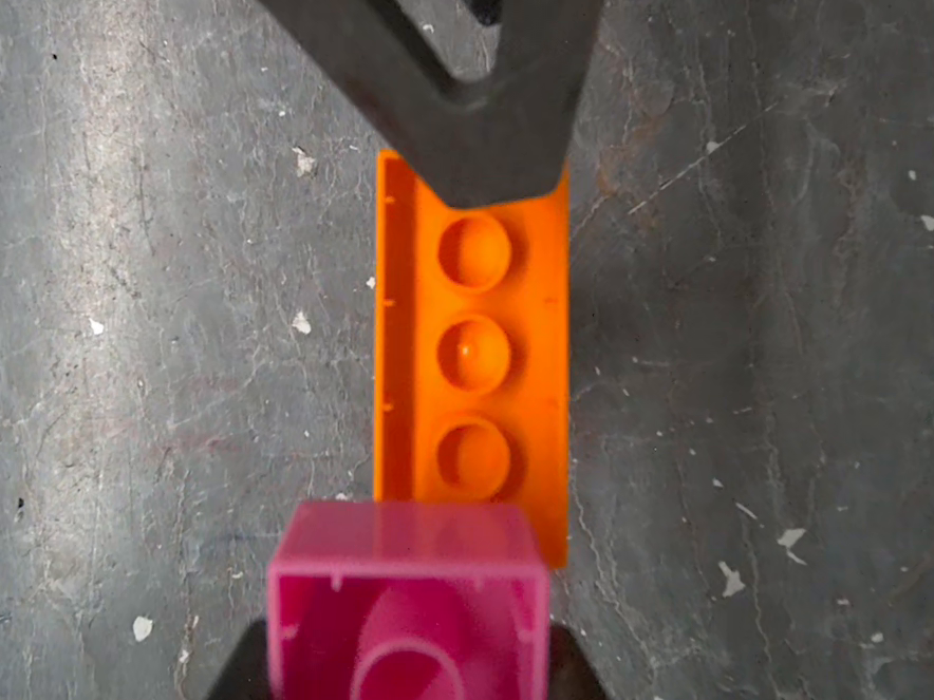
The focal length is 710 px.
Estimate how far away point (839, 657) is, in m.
0.242
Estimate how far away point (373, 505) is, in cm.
9.6
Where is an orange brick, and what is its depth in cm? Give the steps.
Location: (473, 268)
Endpoints: (376, 359), (567, 361)
Apparent size = sqrt((567 - 376)**2 + (361 - 359)**2) = 191 px
Physical size ~ 3.2 cm
Depth = focal length * physical size / apparent size = 710 * 3.2 / 191 = 11.9 cm
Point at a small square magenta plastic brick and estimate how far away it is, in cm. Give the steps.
Location: (404, 589)
Endpoints: (270, 679), (545, 683)
Apparent size = sqrt((545 - 270)**2 + (683 - 679)**2) = 275 px
Physical size ~ 3.1 cm
Depth = focal length * physical size / apparent size = 710 * 3.1 / 275 = 8.0 cm
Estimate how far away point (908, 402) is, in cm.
24.3
